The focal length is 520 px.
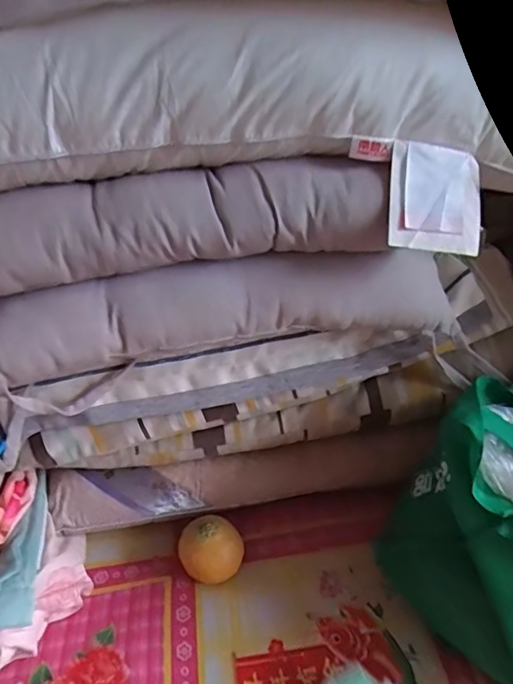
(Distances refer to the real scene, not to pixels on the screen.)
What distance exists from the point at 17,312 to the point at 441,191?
0.353 meters

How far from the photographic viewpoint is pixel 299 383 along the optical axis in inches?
20.28

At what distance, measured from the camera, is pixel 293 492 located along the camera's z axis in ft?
1.953

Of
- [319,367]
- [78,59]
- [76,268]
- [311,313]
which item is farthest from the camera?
[319,367]

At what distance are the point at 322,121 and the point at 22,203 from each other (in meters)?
0.241

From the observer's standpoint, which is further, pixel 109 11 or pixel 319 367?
pixel 319 367

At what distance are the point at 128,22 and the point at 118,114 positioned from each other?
0.209 ft

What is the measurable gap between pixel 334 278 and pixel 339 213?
6.4cm

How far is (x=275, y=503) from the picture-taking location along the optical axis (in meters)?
0.601

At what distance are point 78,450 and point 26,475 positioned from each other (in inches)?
3.58

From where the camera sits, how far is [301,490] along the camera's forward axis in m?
0.595

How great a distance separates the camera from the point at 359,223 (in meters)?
0.410

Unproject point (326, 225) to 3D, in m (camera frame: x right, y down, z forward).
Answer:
(0.056, -0.092, 0.413)

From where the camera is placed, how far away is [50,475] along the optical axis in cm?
57.9

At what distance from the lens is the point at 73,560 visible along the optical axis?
54.2 centimetres

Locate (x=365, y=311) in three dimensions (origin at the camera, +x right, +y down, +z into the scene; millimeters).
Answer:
(95, -27, 457)

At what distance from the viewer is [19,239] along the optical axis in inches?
15.53

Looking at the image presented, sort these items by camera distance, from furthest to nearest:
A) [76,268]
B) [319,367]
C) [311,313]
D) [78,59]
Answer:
[319,367] > [311,313] > [76,268] > [78,59]

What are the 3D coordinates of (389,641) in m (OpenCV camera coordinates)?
(0.127, 0.285, 0.498)

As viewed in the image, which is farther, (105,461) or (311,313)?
(105,461)

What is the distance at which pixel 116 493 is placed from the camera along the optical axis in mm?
580

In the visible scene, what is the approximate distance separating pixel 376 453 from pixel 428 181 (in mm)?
314

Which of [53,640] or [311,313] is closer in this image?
[311,313]
